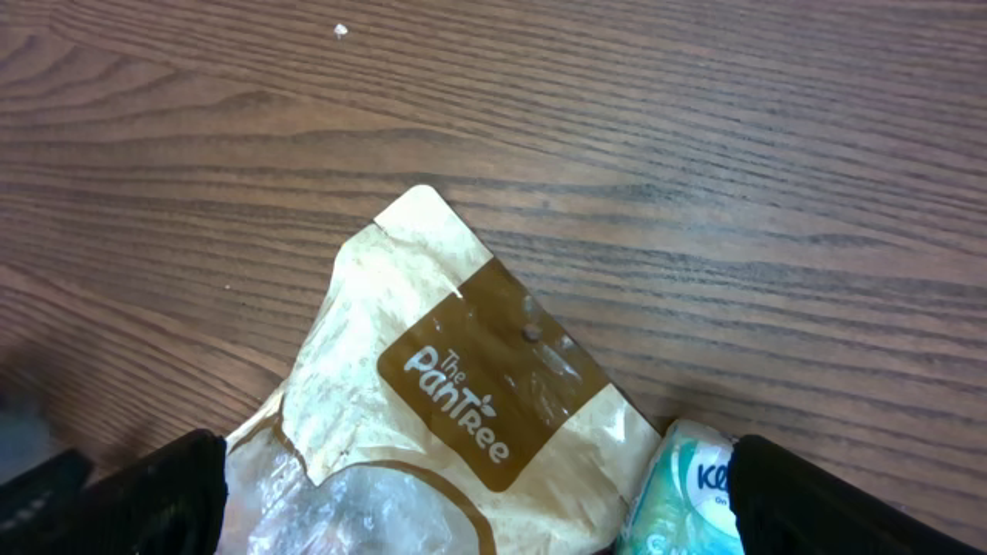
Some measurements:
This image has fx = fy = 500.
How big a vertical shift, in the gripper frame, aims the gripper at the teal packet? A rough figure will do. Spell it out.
down by three inches

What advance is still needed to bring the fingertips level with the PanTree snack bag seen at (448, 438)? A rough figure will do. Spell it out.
three inches

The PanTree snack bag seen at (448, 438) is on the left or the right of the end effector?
left

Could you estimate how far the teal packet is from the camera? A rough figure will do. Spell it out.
seven inches

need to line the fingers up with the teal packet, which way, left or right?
right

